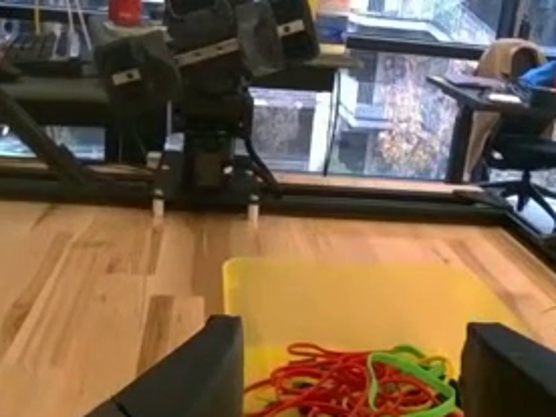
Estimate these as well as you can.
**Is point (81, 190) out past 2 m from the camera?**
nope

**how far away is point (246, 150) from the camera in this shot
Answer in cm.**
about 79 cm

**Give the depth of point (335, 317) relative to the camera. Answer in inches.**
about 19 in

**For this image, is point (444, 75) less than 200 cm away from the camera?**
nope

